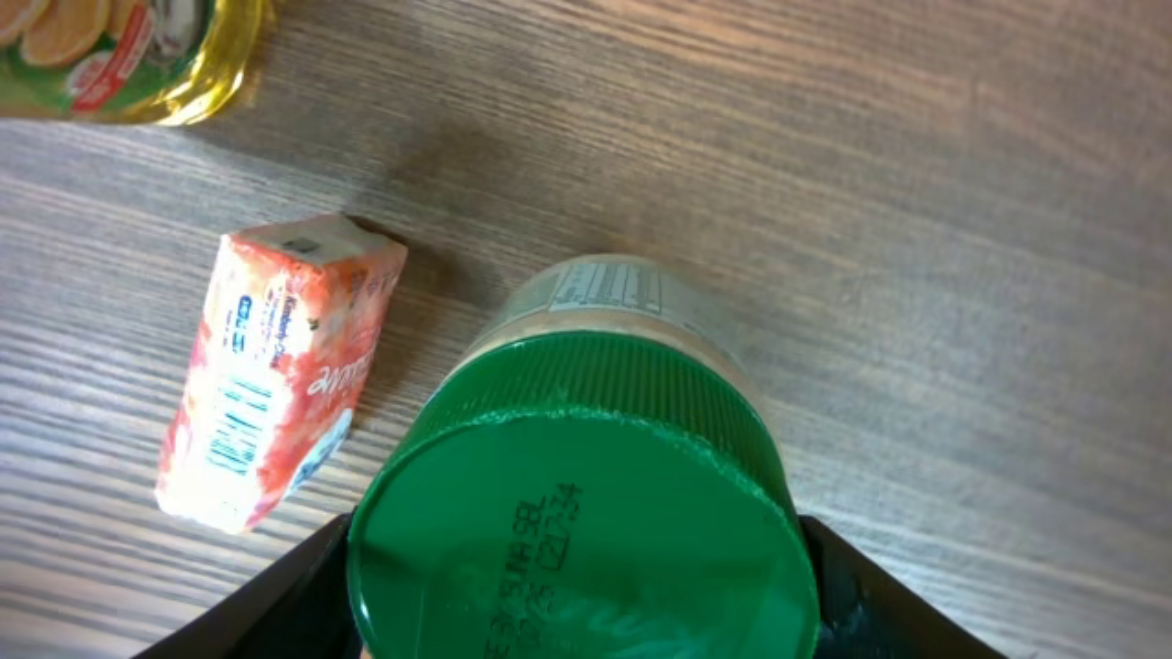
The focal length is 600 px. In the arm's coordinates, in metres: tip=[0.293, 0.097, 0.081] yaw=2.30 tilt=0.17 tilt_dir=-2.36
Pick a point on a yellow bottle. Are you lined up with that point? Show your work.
Yellow bottle: at (107, 61)
Going straight down, the gripper lands at: (578, 545)
Error right in the image ≈ -0.102 m
Error up in the image ≈ 0.081 m
Image right, in the arm's axes = (cos(yaw), sin(yaw)) = (cos(2.30), sin(2.30)) = (-0.666, 0.746)
Image up, in the arm's axes = (-sin(yaw), cos(yaw)) = (-0.746, -0.666)
Move = error right × image right + error up × image up = -0.102 × (-0.666, 0.746) + 0.081 × (-0.746, -0.666) = (0.008, -0.130) m
Target = tip + move = (0.293, 0.097) + (0.008, -0.130) = (0.301, -0.033) m
Distance to move = √(0.008² + (-0.130)²) = 0.130 m
Lined up (within 0.02 m)? 0.130 ≥ 0.02, so no
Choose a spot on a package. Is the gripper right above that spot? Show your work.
Package: at (306, 273)
Going straight down, the gripper lands at: (578, 545)
Error right in the image ≈ -0.060 m
Error up in the image ≈ 0.036 m
Image right, in the arm's axes = (cos(yaw), sin(yaw)) = (cos(2.30), sin(2.30)) = (-0.666, 0.746)
Image up, in the arm's axes = (-sin(yaw), cos(yaw)) = (-0.746, -0.666)
Move = error right × image right + error up × image up = -0.060 × (-0.666, 0.746) + 0.036 × (-0.746, -0.666) = (0.013, -0.069) m
Target = tip + move = (0.293, 0.097) + (0.013, -0.069) = (0.306, 0.028) m
Distance to move = √(0.013² + (-0.069)²) = 0.070 m
Lined up (within 0.02 m)? 0.070 ≥ 0.02, so no
